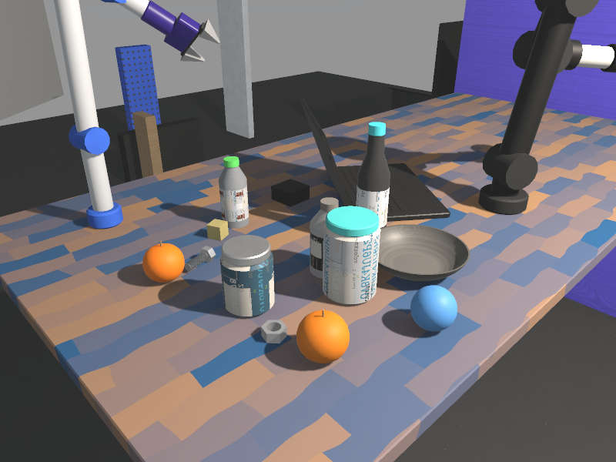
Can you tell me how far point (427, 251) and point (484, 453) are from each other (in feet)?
2.729

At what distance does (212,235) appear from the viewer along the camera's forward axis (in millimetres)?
988

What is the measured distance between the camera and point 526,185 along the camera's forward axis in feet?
3.527

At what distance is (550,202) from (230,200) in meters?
0.724

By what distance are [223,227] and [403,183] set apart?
474mm

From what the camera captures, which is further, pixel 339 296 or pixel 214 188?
pixel 214 188

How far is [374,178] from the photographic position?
901 mm

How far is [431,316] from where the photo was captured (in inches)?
27.72

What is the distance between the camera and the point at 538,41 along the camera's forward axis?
978mm

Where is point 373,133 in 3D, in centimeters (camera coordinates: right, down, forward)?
(11.5, -17.0, 88.0)

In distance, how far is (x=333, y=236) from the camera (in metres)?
0.752

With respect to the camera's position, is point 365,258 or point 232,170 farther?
point 232,170

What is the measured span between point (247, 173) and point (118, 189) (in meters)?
0.318

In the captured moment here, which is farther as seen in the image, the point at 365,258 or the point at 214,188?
the point at 214,188

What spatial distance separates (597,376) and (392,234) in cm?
122.5

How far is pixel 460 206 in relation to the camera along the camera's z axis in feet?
3.712

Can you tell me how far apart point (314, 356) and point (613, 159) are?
3.945 ft

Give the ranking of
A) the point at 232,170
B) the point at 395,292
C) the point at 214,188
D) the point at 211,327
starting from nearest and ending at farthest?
the point at 211,327 → the point at 395,292 → the point at 232,170 → the point at 214,188

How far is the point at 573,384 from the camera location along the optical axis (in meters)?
1.683

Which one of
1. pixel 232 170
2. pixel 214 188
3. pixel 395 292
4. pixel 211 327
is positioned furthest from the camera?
pixel 214 188

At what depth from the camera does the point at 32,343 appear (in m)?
1.864

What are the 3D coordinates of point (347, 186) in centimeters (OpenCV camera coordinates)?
(9.4, -10.5, 120.2)

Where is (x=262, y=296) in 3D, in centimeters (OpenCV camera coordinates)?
(-6.8, 9.9, 75.6)
